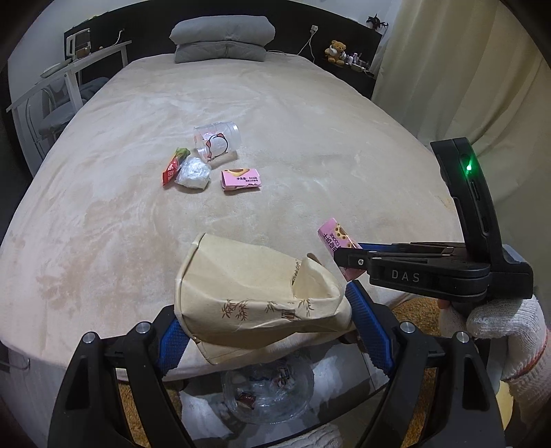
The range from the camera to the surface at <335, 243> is 216 millimeters.
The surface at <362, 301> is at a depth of 95 millimeters.
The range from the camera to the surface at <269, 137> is 450 millimeters.
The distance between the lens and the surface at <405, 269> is 116 millimeters.
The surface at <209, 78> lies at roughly 699 millimeters from the camera.
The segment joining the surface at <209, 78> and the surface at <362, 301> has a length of 968 millimeters.
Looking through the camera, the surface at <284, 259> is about 114 millimeters away.
